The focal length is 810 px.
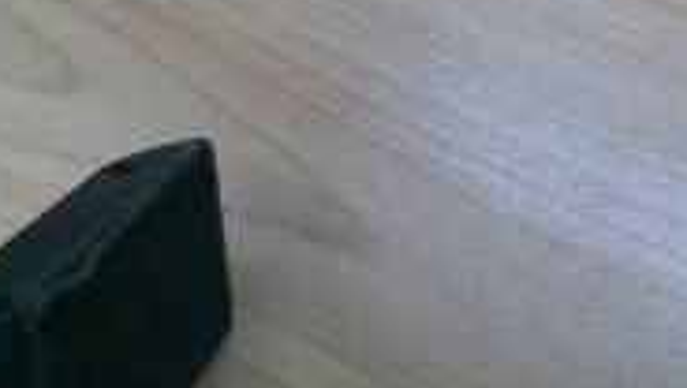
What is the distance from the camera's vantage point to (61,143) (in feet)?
0.405

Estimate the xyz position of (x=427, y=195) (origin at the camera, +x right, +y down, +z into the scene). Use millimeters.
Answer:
(12, 0, 110)

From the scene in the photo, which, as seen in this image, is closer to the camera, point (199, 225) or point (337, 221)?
point (199, 225)

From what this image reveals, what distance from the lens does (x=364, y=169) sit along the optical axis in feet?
0.371

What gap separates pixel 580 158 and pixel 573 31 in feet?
0.068

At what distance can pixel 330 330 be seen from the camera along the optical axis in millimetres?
106

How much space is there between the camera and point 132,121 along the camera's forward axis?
0.403ft

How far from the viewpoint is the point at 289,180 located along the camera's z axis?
4.51 inches

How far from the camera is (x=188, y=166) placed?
8.6 cm

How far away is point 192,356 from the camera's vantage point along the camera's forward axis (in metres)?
0.088

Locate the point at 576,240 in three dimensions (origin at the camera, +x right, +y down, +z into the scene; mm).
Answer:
(31, 6, 103)

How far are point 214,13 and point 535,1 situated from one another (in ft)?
0.160

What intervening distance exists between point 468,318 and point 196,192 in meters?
0.038

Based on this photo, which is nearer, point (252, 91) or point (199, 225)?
point (199, 225)

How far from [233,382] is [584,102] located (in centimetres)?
5.9

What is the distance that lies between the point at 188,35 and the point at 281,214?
33 mm

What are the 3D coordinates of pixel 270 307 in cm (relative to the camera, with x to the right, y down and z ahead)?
(-0.9, 1.4, 10.8)

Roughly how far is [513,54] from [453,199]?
2.4cm

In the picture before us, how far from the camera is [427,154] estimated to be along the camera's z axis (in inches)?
4.42

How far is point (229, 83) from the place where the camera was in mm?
122
